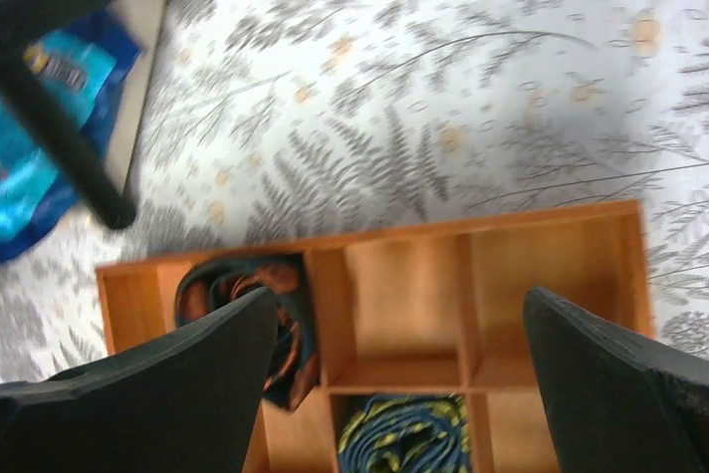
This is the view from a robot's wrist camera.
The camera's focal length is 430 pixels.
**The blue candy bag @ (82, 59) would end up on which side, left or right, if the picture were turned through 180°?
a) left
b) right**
b

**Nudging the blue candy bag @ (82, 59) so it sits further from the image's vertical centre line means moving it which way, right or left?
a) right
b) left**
b

